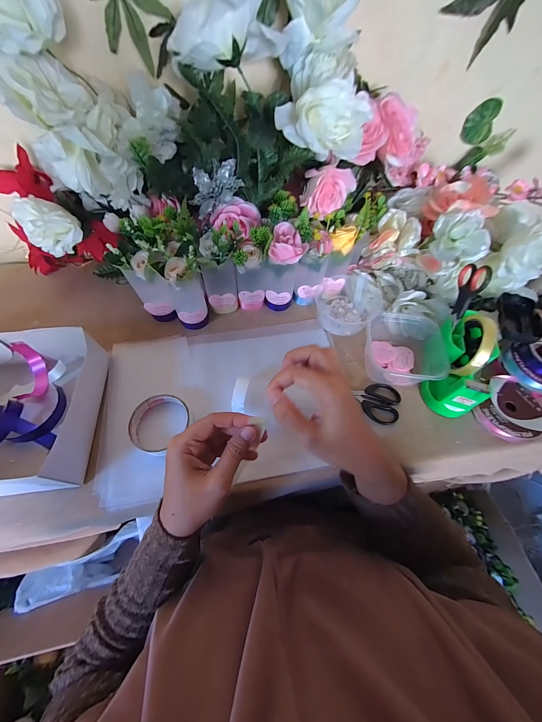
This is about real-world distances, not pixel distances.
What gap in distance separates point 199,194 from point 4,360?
42.6 cm

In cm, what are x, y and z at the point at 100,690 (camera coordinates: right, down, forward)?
(-14.2, 27.4, 21.9)

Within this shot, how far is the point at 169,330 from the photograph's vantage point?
1.575 ft

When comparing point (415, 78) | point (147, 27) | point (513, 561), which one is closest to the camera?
point (147, 27)

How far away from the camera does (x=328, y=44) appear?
1.037 feet

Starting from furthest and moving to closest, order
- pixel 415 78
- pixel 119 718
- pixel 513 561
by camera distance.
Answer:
pixel 513 561, pixel 415 78, pixel 119 718

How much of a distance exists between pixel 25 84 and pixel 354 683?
2.064 feet

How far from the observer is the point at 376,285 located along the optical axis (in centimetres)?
49.4

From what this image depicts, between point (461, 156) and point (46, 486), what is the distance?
2.857ft

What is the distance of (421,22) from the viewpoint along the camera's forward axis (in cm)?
36.1

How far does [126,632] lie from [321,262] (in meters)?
0.50

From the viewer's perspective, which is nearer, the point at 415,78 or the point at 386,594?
the point at 386,594

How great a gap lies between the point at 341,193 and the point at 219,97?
8.34 inches

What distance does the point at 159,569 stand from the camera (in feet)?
0.77

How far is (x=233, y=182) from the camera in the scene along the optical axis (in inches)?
15.97

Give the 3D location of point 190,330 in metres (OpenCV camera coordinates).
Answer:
(-0.146, -0.056, 0.477)

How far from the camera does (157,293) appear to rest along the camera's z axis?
1.400 feet

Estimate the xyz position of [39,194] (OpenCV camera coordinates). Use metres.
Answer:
(-0.354, -0.256, 0.404)

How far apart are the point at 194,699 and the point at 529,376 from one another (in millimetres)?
547

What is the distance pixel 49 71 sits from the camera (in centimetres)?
30.6

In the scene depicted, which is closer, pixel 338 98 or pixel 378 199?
pixel 338 98

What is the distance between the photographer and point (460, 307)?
0.39 metres
